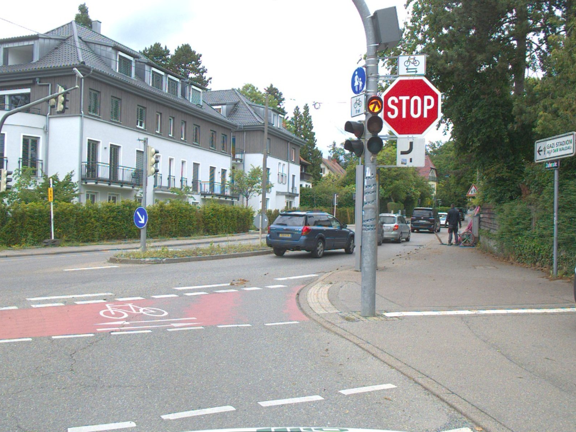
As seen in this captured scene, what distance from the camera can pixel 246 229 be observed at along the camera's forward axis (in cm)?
3995

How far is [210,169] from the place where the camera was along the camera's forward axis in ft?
165

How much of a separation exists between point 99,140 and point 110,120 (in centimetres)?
189

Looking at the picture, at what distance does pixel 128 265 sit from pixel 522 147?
585 inches

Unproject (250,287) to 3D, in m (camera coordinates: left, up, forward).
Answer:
(0.80, -1.41, 12.12)

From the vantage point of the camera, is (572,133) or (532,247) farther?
(532,247)

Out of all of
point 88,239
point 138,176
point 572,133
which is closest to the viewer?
point 572,133

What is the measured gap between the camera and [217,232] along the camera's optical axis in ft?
121

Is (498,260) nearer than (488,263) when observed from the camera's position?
No

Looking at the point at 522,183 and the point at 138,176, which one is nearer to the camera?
the point at 522,183

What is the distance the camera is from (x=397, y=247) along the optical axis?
2602cm

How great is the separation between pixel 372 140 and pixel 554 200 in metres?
7.75

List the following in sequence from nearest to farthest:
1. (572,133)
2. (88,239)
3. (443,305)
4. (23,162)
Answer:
1. (443,305)
2. (572,133)
3. (88,239)
4. (23,162)

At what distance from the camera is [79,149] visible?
34708 mm

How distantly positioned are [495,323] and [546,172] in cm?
854

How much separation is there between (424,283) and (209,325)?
617 cm

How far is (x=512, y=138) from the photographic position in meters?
19.8

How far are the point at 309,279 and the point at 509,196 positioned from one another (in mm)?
8570

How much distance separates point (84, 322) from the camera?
7.94 m

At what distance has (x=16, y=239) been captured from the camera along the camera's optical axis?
84.4 ft

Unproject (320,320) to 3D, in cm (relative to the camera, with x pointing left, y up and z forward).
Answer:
(-48, -148, 867)

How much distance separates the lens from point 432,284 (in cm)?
1258

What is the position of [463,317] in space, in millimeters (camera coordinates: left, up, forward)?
(-2614, -1447, 8774)
